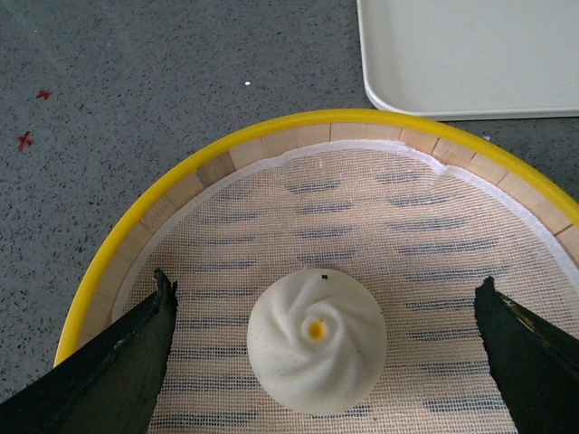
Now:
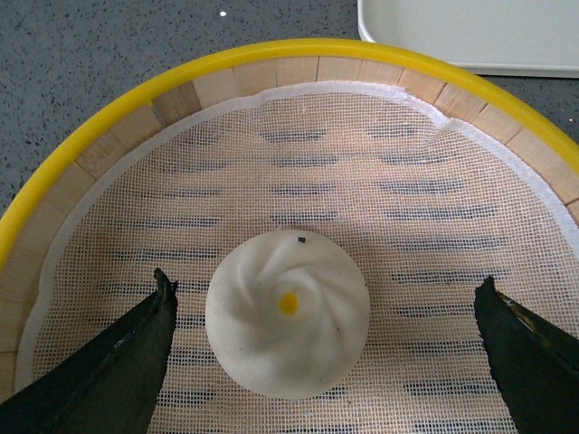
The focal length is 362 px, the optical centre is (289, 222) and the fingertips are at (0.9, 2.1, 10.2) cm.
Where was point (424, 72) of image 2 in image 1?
[419, 130]
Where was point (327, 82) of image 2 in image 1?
[339, 141]
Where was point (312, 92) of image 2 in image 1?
[327, 150]
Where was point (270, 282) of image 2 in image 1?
[300, 313]
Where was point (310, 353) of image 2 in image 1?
[337, 372]
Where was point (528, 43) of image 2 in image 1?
[520, 89]
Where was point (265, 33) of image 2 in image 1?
[284, 96]
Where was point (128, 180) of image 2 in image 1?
[177, 232]
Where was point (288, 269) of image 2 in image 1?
[314, 302]
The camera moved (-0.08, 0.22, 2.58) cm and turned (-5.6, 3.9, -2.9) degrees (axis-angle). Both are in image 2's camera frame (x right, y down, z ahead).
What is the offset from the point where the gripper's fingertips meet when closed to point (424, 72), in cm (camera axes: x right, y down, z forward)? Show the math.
Match in image 1: (419, 130)
Lens distortion: small
Corrected for the turn = (419, 130) rotated by (5.6, -3.9, 2.9) degrees = (400, 100)
Disparity in y = 100 - 72 = 28 px
Pixels from centre = 100 - 222 = -122 px
Depth = (focal length * move down - pixels from centre * move ahead) / disparity = (362 * 0.22 - (-122) * 2.58) / 28 = (79.64 - (-314.76)) / 28 = 394.4 / 28 = 14.1 cm
Right of the camera = (x - centre x) * depth / focal length = (424 - 289) * 14.1 / 362 = 5.3 cm
Down from the camera = (y - centre y) * depth / focal length = (72 - 222) * 14.1 / 362 = -5.8 cm
From the fingertips = (right, down, depth) - fingertips = (5.3, -5.8, 14.1) - (0.9, 2.1, 10.2) = (4.4, -7.9, 3.9) cm
Between the fingers? no
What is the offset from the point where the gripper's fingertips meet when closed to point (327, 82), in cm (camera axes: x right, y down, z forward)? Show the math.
Match in image 1: (339, 141)
Lens distortion: small
Corrected for the turn = (339, 141) rotated by (5.6, -3.9, 2.9) degrees = (320, 106)
Disparity in y = 106 - 82 = 24 px
Pixels from centre = 106 - 222 = -116 px
Depth = (focal length * move down - pixels from centre * move ahead) / disparity = (362 * 0.22 - (-116) * 2.58) / 24 = (79.64 - (-299.28)) / 24 = 378.92 / 24 = 15.8 cm
Right of the camera = (x - centre x) * depth / focal length = (327 - 289) * 15.8 / 362 = 1.7 cm
Down from the camera = (y - centre y) * depth / focal length = (82 - 222) * 15.8 / 362 = -6.1 cm
From the fingertips = (right, down, depth) - fingertips = (1.7, -6.1, 15.8) - (0.9, 2.1, 10.2) = (0.8, -8.2, 5.6) cm
Between the fingers? no
